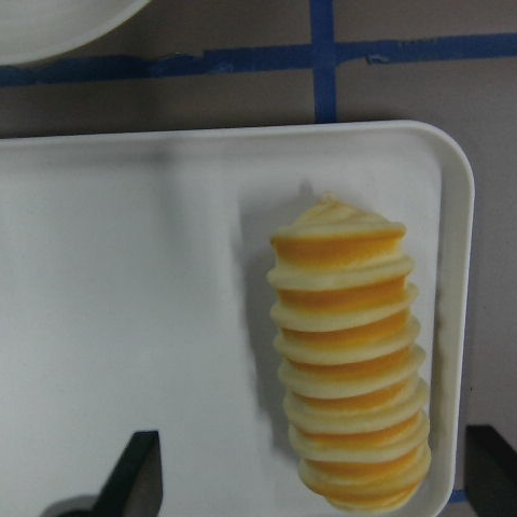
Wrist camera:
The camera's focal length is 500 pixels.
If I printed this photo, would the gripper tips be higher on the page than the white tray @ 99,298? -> no
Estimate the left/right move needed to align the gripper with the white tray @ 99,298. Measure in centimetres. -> left 9.5 cm
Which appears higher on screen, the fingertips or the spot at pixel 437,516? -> the fingertips
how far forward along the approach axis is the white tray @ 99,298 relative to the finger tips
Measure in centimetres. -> about 8.3 cm
